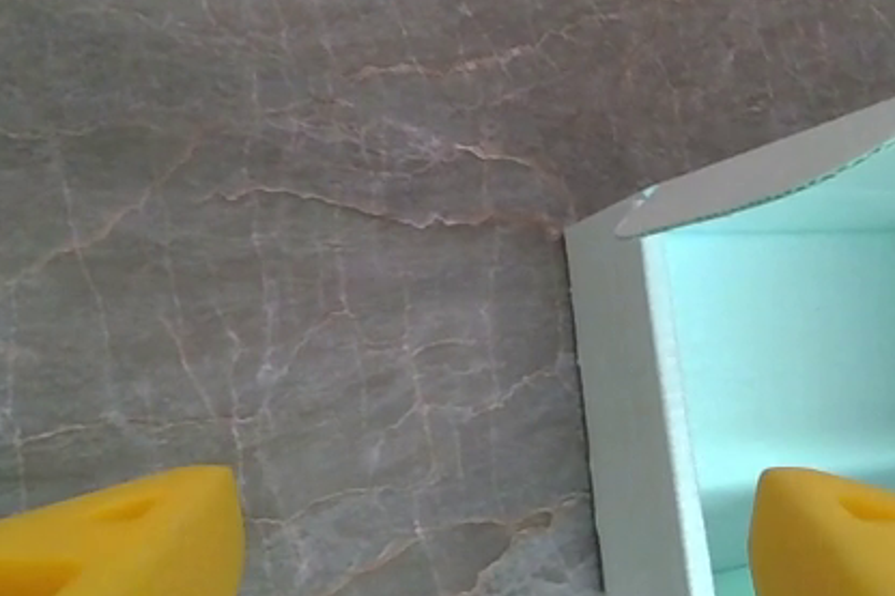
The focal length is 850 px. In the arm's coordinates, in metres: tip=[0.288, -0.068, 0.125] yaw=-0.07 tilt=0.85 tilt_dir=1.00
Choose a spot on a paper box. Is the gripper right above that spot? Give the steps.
Paper box: at (822, 300)
Going straight down, the gripper lands at: (259, 465)
Error right in the image ≈ 0.181 m
Error up in the image ≈ 0.048 m
Image right, in the arm's axes = (cos(yaw), sin(yaw)) = (cos(-0.07), sin(-0.07)) = (0.998, -0.070)
Image up, in the arm's axes = (-sin(yaw), cos(yaw)) = (0.070, 0.998)
Move = error right × image right + error up × image up = 0.181 × (0.998, -0.070) + 0.048 × (0.070, 0.998) = (0.184, 0.035) m
Target = tip + move = (0.288, -0.068) + (0.184, 0.035) = (0.472, -0.033) m
Length of the move = √(0.184² + 0.035²) = 0.187 m
Lined up (within 0.02 m)? 0.187 ≥ 0.02, so no
